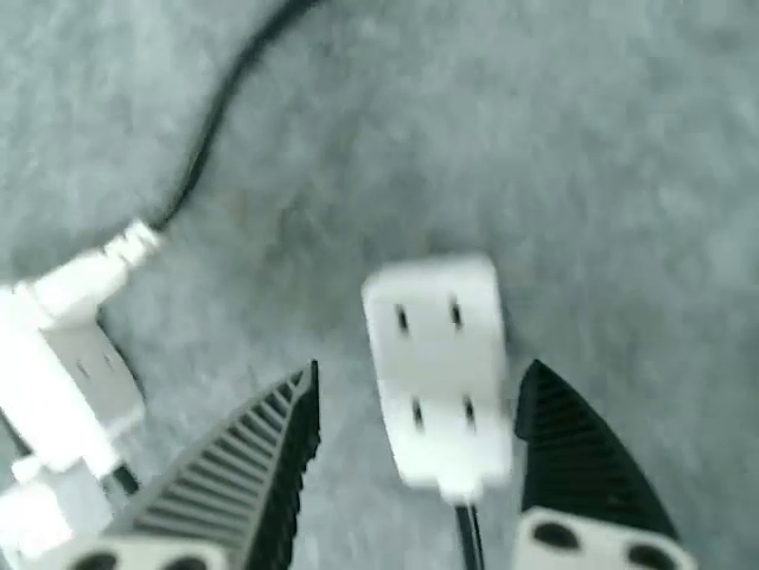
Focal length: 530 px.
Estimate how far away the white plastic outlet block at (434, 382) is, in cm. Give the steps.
True size ≈ 3.0 cm
Edges: (380, 390), (507, 373)
Apparent size = √((507 - 380)² + (390 - 373)²) = 128 px
Distance from the camera = focal length × true size / apparent size = 530 × 3.0 / 128 = 12.4 cm
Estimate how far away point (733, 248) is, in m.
0.120
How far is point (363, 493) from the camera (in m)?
0.156
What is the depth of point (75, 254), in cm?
16.5
